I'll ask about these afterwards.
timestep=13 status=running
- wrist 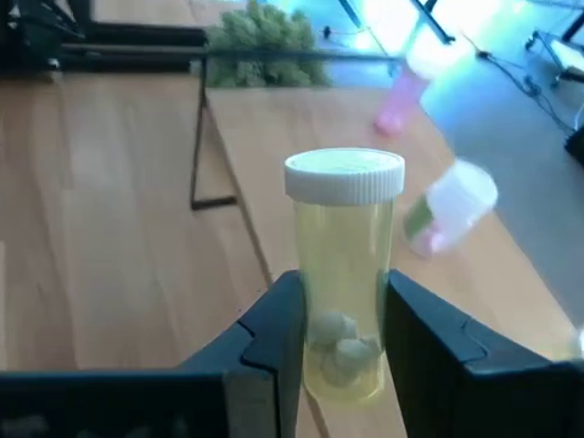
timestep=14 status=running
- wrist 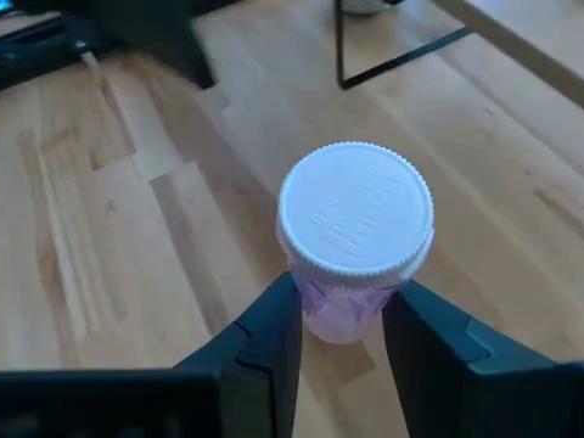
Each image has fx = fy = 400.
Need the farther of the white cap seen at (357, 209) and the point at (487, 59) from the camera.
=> Looks like the point at (487, 59).
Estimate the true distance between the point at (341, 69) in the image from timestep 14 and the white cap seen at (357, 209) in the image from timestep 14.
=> Looks like 0.344 m.
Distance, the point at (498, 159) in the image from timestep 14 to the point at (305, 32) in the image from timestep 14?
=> ~0.254 m
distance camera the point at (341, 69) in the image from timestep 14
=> 0.378 m or so.
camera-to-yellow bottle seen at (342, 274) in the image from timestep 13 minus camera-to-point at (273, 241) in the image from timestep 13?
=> Around -0.145 m, I think.
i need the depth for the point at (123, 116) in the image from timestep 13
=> The point at (123, 116) in the image from timestep 13 sits about 0.448 m away.
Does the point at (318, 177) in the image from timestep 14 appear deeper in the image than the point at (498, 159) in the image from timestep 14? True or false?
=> False.
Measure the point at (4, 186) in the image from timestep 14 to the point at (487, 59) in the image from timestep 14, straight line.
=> Estimated: 0.477 m.
